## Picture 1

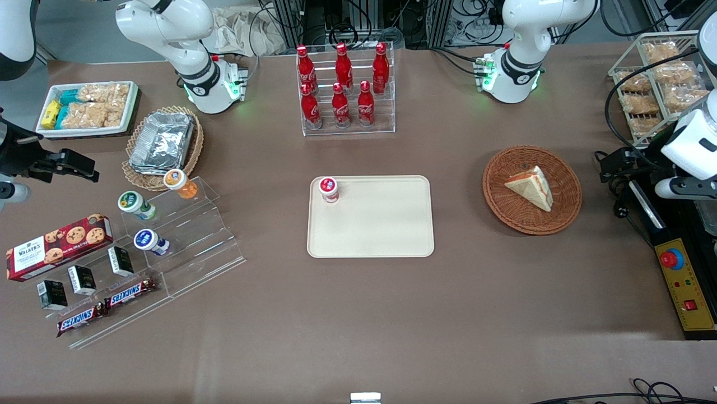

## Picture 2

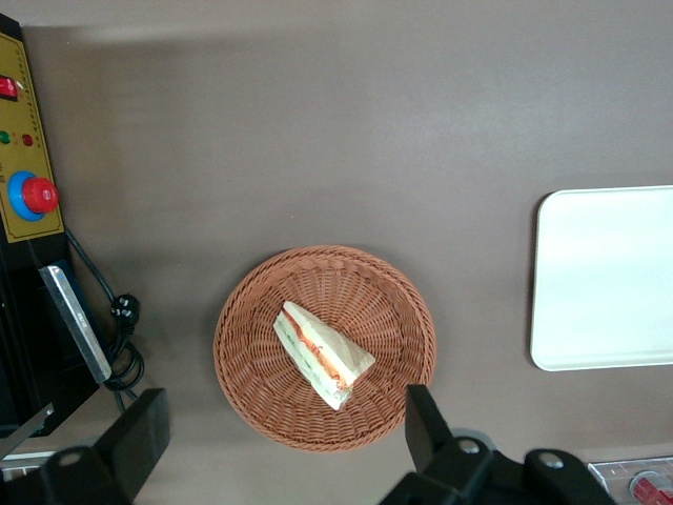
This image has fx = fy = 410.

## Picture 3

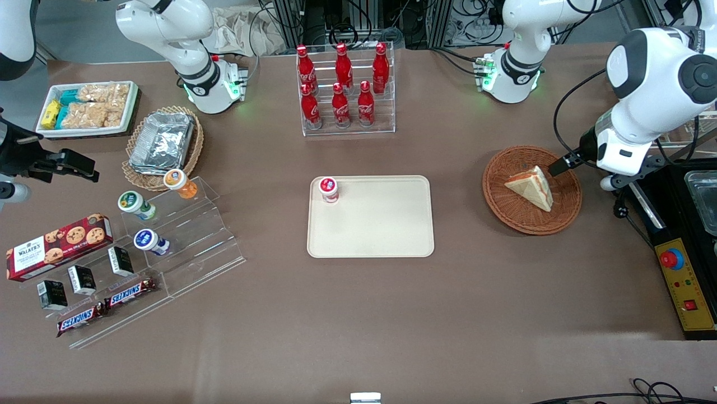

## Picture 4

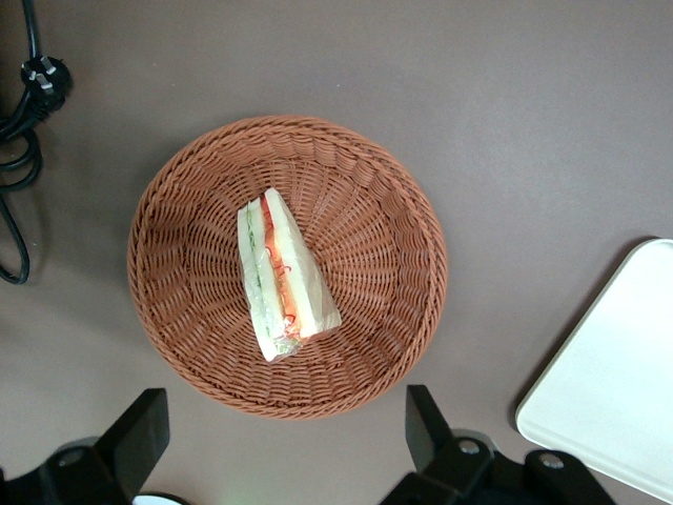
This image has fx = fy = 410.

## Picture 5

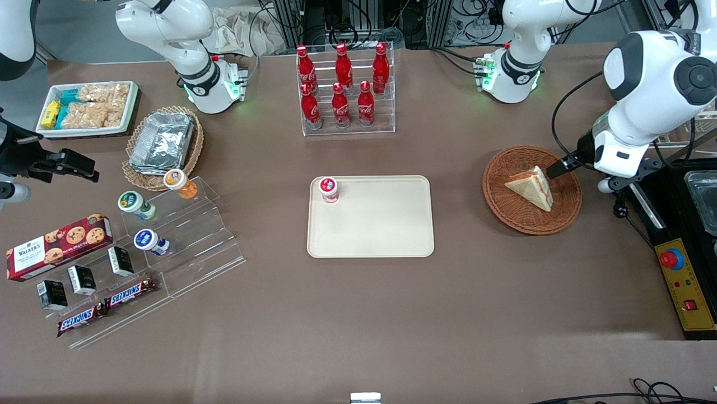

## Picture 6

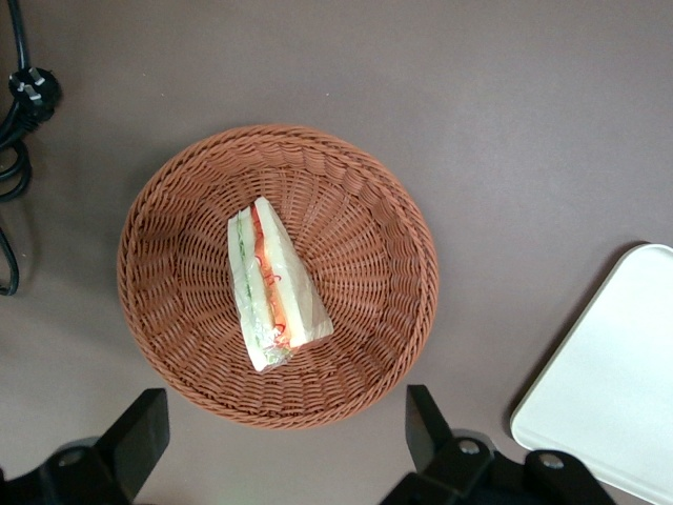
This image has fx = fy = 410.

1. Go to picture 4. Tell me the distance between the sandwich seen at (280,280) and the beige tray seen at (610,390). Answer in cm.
40.0
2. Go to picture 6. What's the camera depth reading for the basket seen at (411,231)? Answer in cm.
35.0
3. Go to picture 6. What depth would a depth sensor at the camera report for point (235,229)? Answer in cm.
37.2
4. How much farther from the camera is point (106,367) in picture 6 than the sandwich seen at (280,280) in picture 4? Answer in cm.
12.4
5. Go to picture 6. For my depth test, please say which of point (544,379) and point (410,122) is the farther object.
point (544,379)
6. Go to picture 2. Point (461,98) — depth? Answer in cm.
52.7
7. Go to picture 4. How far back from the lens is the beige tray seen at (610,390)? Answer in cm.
45.9
